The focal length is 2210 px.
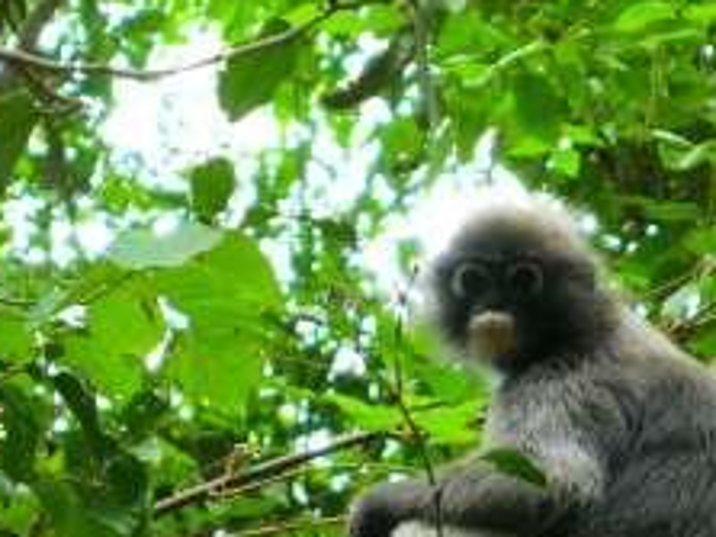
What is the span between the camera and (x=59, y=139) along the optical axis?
2955 mm

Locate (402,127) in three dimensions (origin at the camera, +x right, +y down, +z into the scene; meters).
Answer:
(0.13, -0.41, 6.44)

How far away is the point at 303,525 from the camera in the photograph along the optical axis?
5698 millimetres

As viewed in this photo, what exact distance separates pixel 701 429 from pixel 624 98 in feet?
3.68

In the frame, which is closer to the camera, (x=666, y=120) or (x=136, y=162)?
(x=666, y=120)

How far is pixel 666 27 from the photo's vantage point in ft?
18.6

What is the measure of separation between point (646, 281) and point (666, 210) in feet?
1.82

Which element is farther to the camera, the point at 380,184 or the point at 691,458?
the point at 380,184

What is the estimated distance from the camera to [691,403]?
553cm

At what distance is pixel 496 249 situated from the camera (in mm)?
6521

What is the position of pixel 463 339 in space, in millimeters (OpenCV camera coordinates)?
(315, 210, 6615)

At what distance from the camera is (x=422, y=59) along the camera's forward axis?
175cm

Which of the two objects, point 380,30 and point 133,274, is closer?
point 133,274

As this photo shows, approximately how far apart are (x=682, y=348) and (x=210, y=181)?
120 inches

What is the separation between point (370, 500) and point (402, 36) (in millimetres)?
3379

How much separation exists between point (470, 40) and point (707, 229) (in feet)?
2.82

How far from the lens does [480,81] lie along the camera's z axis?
536 cm

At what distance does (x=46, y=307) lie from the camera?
3.23m

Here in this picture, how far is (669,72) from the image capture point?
239 inches

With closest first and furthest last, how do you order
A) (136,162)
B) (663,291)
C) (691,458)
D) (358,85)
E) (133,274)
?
(358,85) < (133,274) < (691,458) < (663,291) < (136,162)

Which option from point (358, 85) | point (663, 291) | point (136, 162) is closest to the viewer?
point (358, 85)

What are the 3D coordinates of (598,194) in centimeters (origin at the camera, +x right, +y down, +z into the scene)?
(98, -30, 901)

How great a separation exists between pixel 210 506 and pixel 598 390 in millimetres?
1253
